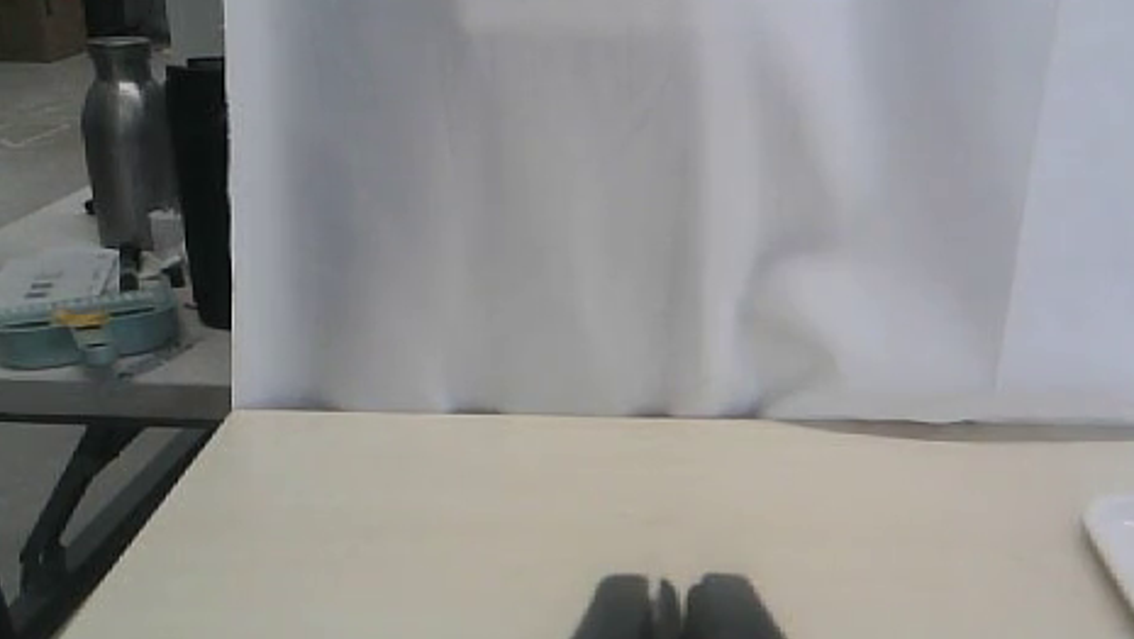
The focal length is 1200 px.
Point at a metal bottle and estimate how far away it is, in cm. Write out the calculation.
Pixel: (125, 103)
Endpoints: (118, 38), (133, 250)
Apparent size = sqrt((133 - 118)^2 + (250 - 38)^2) = 213 px
Real size: about 18.3 cm
Distance = focal length * real size / apparent size = 1200 * 18.3 / 213 = 103.1 cm
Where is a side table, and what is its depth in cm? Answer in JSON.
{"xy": [86, 367], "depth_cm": 81.7}
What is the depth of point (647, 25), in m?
0.624
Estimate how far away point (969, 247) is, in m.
0.673
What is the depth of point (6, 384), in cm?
80.4
